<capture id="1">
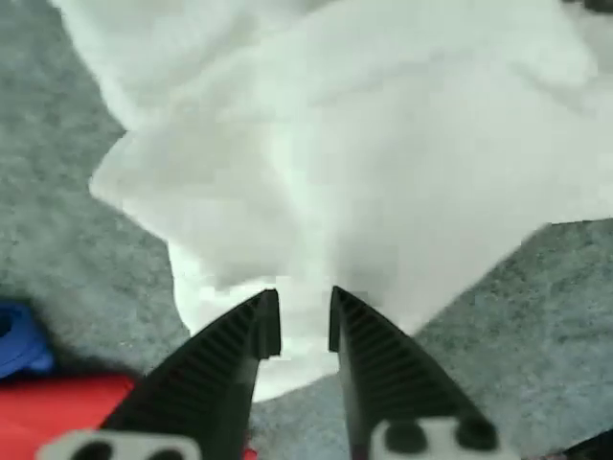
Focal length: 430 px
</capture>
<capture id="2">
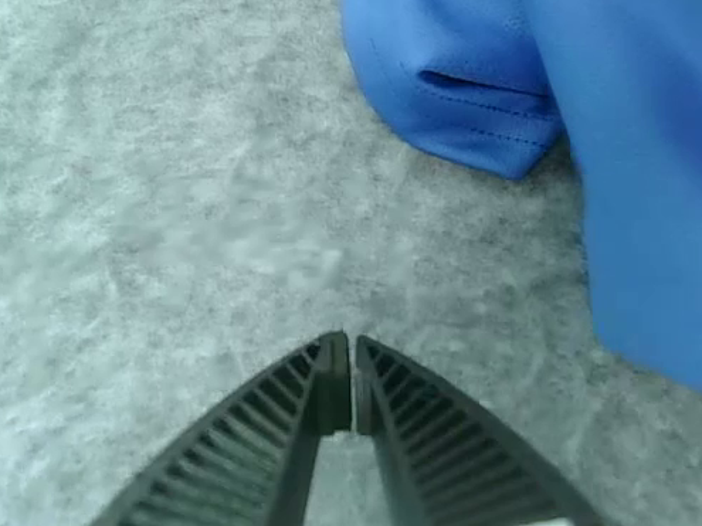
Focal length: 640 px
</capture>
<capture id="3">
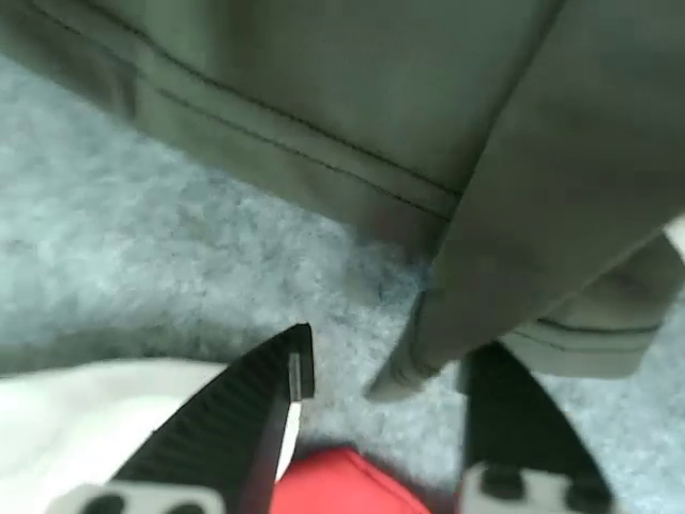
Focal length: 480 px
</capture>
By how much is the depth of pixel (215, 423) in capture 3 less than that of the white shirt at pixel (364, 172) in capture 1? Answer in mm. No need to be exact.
54 mm
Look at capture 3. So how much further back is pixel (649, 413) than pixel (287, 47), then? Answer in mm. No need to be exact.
Approx. 64 mm
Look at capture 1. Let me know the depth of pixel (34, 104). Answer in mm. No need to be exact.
Approx. 127 mm
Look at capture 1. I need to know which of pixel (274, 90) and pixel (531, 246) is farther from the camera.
Pixel (531, 246)
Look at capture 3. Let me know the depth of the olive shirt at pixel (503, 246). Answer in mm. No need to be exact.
Approx. 124 mm
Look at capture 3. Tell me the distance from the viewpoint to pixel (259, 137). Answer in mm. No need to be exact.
Approx. 116 mm
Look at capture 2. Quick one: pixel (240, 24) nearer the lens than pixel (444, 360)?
No
